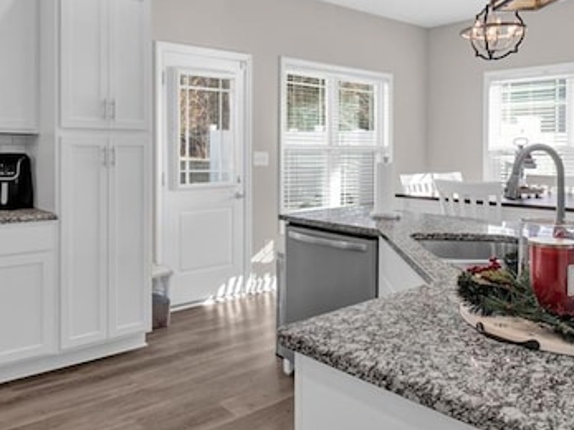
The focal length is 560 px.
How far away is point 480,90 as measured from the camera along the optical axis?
20.6 ft

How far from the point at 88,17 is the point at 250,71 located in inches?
73.6

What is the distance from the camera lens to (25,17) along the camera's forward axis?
3.15m

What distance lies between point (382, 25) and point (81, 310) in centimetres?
445

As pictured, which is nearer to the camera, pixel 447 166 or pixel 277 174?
pixel 277 174

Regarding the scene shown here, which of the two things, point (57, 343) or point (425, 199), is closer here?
point (57, 343)

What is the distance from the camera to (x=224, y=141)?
4717mm

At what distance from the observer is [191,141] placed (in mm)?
4484

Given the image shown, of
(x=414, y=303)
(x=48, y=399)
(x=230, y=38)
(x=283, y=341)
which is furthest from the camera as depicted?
(x=230, y=38)

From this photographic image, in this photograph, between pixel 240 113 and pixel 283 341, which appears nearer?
pixel 283 341

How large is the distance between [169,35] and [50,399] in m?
2.72

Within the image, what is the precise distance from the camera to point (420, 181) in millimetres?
5384

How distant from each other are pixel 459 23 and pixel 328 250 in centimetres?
456

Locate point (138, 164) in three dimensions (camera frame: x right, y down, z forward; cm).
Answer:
(-94, -32, 344)

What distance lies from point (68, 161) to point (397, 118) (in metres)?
4.14

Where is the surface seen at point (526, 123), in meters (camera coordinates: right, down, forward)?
(2.46, -0.96, 6.01)

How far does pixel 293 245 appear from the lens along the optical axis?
3.03 m

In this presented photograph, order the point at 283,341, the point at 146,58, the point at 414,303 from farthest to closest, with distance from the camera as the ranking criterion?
the point at 146,58, the point at 414,303, the point at 283,341

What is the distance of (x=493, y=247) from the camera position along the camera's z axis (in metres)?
2.37

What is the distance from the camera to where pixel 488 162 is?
20.6 ft

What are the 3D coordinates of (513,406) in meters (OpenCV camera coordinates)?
(0.31, 0.26, 0.84)

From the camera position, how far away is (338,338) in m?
1.11

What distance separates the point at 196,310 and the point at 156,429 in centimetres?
195
